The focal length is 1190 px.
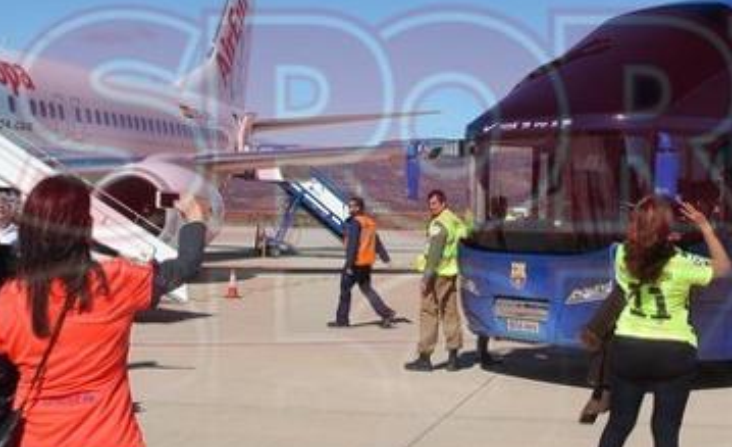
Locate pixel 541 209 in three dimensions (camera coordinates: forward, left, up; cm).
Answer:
(1052, -156, 13)

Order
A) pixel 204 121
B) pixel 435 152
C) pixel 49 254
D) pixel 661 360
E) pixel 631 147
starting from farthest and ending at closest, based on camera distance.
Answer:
pixel 204 121
pixel 435 152
pixel 631 147
pixel 661 360
pixel 49 254

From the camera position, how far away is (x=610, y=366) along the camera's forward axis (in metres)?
5.95

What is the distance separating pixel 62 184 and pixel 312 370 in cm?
782

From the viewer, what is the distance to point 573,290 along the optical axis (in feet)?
32.4

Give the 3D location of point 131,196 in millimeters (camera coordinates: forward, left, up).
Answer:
(20603, 3971, 460)

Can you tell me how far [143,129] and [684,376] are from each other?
78.8ft

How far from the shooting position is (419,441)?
814 cm

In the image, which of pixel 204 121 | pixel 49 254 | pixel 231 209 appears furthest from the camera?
pixel 231 209

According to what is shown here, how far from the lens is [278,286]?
2171cm

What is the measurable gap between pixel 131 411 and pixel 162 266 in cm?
49

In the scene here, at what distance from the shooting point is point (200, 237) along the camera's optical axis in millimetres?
4378

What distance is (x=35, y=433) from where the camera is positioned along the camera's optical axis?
3.80 metres

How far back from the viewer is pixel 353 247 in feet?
48.3

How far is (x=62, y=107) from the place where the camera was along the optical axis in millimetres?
23889

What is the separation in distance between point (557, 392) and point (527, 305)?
80 cm

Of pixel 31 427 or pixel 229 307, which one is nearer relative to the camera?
pixel 31 427

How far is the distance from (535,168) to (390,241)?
108 ft

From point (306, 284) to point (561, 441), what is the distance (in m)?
14.4

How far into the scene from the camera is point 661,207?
590 cm

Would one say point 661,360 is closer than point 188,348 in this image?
Yes

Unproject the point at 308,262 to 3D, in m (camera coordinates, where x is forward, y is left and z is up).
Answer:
(29.93, 1.41, -0.96)

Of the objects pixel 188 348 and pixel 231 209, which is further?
pixel 231 209
